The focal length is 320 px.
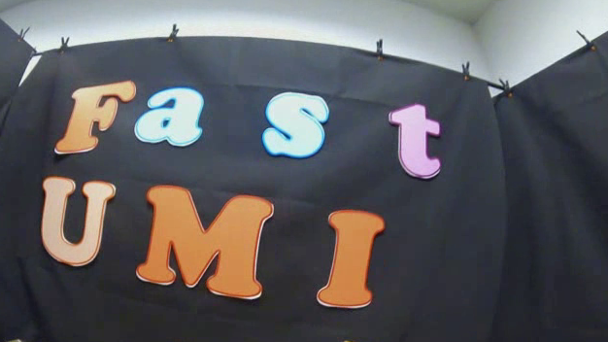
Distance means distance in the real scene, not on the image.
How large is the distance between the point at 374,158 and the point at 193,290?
0.523 metres

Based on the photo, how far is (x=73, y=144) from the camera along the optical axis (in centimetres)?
65.4

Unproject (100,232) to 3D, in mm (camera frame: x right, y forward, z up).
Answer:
(-484, 614, -155)

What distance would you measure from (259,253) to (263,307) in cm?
13.8

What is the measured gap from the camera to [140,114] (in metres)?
0.691

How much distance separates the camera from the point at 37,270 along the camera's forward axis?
567mm

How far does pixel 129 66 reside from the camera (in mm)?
724

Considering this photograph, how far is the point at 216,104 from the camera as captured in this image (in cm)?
71.1

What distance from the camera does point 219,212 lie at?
0.644 metres

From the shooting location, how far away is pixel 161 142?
0.680 meters

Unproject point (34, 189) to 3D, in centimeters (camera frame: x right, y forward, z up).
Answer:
(-73.5, 62.1, -2.8)

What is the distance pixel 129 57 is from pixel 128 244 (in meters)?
0.583

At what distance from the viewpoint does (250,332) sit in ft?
1.930

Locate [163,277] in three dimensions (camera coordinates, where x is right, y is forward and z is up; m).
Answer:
(-0.309, 0.600, -0.263)

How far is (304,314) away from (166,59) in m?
0.804

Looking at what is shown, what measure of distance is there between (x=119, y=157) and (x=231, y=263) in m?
0.400

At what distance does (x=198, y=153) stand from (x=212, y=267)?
0.292 metres

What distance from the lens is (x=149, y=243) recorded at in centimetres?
62.3
